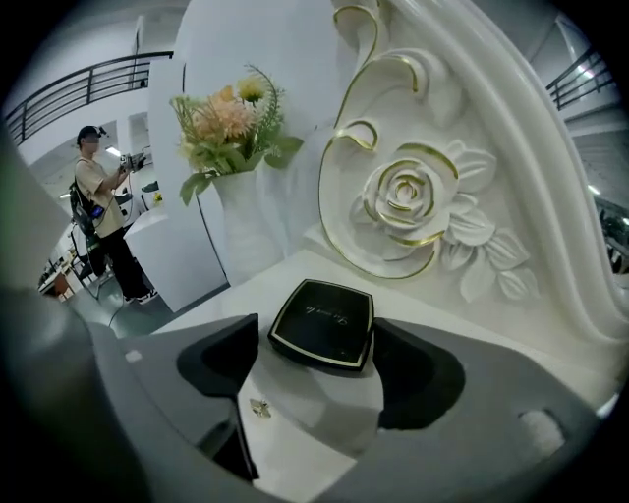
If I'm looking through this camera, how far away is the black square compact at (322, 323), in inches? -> 3.7
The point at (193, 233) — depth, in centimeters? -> 97.1
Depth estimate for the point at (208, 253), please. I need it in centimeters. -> 112.2
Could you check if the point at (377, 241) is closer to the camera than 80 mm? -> no
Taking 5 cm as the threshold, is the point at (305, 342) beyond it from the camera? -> yes
